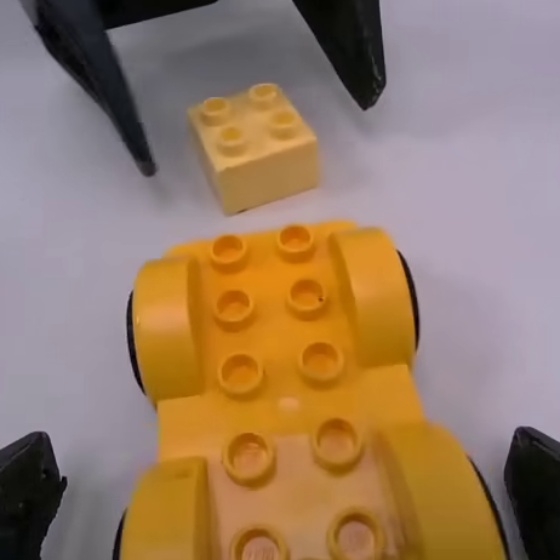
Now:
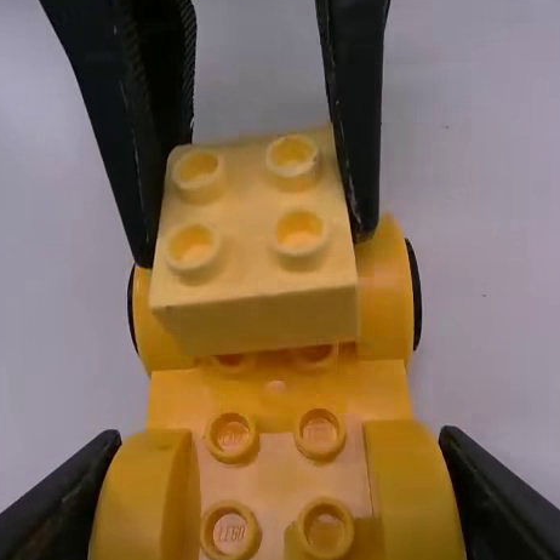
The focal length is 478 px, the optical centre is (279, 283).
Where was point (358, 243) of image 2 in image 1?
moved
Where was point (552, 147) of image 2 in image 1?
[516, 170]
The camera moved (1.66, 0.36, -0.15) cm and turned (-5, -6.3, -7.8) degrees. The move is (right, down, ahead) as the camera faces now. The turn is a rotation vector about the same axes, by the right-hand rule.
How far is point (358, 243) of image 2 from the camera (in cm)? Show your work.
Match in image 1: it moved, so can't triangulate
Depth ≈ 9.3 cm
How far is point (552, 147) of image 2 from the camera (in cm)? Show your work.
Match in image 1: (516, 170)
Lens distortion: small
Without the rotation = (516, 170) rotated by (5, 6.3, 7.8) degrees = (610, 156)
Disparity in x = 610 - 552 = 58 px
Pixels from centre = 610 - 279 = 331 px
Depth = (focal length · move right - pixels from centre · move ahead) / disparity = (478 · 1.66 - 331 · (-0.15)) / 58 = (793.48 - (-49.65)) / 58 = 843.13 / 58 = 14.5 cm
